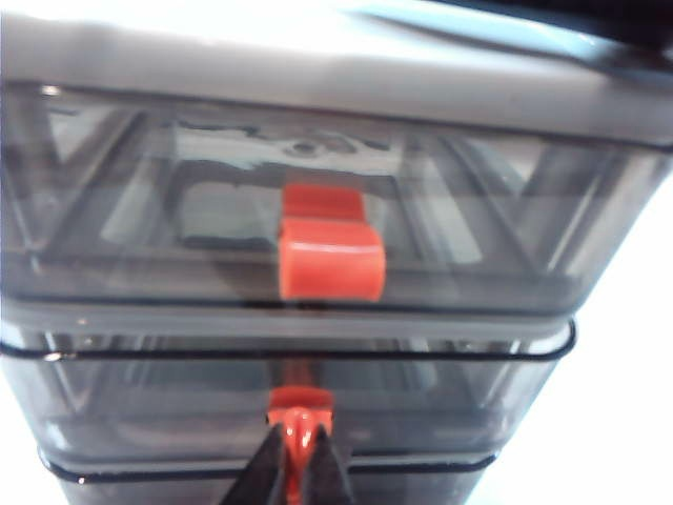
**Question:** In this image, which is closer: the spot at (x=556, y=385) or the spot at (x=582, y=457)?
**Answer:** The spot at (x=582, y=457).

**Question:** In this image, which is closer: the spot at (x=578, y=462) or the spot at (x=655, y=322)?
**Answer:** The spot at (x=578, y=462).

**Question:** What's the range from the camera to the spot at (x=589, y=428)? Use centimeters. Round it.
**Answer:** 22 centimeters.

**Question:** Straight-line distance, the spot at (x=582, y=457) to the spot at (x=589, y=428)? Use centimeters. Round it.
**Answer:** 2 centimeters.

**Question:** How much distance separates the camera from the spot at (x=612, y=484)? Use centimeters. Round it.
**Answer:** 19 centimeters.

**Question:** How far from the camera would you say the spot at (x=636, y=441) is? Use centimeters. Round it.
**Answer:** 21 centimeters.

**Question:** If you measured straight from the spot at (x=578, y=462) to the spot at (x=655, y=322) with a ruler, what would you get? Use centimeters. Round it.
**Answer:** 13 centimeters.

